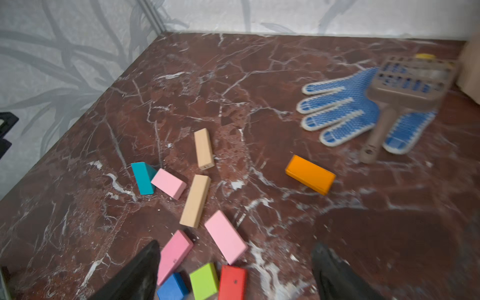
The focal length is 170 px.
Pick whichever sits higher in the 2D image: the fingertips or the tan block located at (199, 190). the tan block located at (199, 190)
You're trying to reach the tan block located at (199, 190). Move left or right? left
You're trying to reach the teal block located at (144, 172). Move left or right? left
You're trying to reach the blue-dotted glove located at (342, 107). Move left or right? right
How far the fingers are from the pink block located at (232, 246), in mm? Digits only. 142
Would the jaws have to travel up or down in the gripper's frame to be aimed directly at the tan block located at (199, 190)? down
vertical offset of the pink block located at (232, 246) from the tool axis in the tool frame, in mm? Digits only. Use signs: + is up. -115
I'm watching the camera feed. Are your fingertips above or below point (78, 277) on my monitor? above
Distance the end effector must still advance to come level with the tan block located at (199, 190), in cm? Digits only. 16
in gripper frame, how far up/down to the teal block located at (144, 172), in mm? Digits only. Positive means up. -80
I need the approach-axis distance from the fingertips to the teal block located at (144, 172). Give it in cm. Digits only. 19
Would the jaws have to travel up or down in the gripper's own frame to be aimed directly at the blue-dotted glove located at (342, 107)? up
